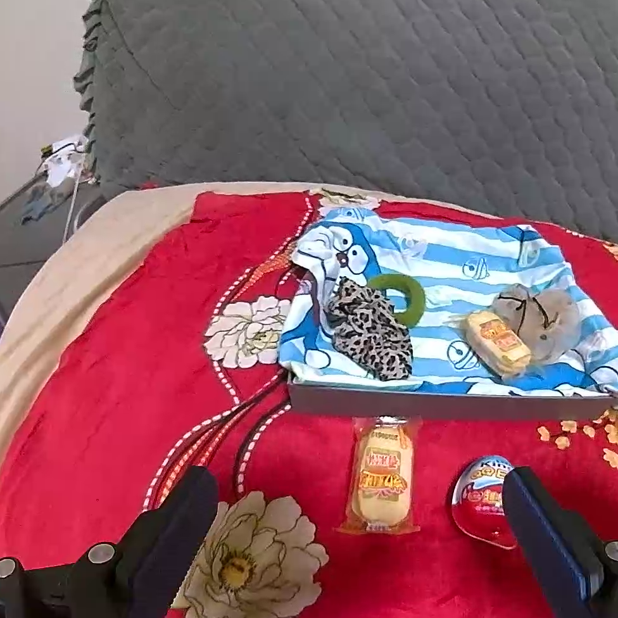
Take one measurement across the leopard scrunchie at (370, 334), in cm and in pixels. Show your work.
Real span ≈ 9.4 cm
Edge pixels: (328, 299), (412, 360)
Span in pixels = sqrt((412 - 328)^2 + (360 - 299)^2) = 104 px
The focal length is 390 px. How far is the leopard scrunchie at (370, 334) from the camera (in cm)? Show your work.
Depth = focal length * real span / span in pixels = 390 * 9.4 / 104 = 35.2 cm
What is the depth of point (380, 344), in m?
0.348
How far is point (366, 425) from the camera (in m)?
0.317
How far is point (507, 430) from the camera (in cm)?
32.8
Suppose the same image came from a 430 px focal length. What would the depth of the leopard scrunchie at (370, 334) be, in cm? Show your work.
Depth = focal length * real span / span in pixels = 430 * 9.4 / 104 = 38.9 cm
